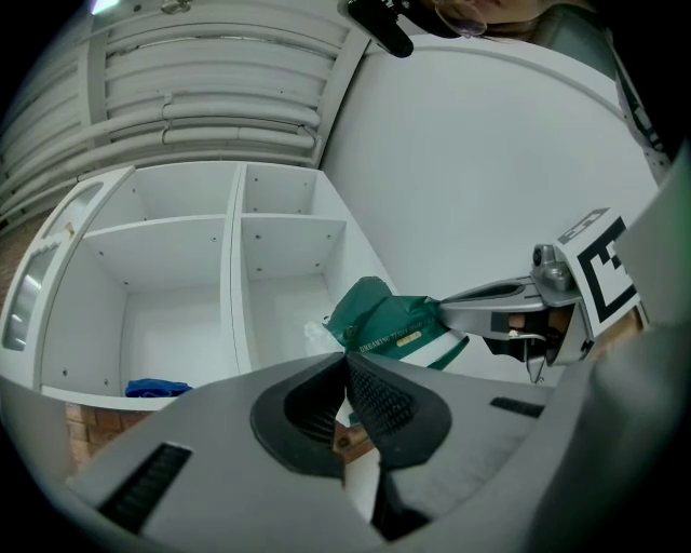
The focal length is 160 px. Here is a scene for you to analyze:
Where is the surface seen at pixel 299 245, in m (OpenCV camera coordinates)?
(-0.122, -0.078, 0.422)

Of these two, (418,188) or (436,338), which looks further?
(418,188)

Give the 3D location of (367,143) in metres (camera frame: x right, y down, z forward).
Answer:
(0.125, -0.744, 0.769)

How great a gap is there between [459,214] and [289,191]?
61.0 centimetres

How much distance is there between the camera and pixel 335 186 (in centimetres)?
112.2

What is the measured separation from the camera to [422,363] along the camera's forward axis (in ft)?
0.437

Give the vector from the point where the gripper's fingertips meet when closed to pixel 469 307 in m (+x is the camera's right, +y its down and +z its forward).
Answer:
(0.104, -0.024, 0.015)

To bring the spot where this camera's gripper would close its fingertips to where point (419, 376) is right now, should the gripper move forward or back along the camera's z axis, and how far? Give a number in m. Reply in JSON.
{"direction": "back", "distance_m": 0.039}

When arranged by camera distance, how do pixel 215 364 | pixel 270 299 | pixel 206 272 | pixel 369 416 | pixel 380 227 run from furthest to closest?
pixel 380 227, pixel 270 299, pixel 206 272, pixel 215 364, pixel 369 416

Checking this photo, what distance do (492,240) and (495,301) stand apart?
418 mm

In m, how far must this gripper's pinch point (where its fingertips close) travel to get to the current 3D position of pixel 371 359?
0.015

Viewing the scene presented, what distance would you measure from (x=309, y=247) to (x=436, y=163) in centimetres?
54.8

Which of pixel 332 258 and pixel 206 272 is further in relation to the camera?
pixel 332 258

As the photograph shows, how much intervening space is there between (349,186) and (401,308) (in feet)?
3.328

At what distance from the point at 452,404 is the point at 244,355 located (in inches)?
8.09

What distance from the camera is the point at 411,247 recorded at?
0.640m

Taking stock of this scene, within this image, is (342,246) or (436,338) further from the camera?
(342,246)

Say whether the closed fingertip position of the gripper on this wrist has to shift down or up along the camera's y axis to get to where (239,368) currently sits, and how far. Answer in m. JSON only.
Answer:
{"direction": "down", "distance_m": 0.056}

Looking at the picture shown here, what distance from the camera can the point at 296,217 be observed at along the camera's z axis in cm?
34.8

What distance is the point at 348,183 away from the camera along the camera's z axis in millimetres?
978

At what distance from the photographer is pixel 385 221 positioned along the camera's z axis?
29.38 inches

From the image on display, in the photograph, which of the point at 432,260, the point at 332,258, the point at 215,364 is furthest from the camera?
the point at 432,260

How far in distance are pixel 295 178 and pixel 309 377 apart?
63.6 centimetres

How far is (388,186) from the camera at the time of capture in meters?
0.703

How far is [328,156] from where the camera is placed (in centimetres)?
116.2

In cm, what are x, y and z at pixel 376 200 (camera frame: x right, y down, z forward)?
(15.8, -38.1, 78.4)

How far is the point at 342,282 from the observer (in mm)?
473
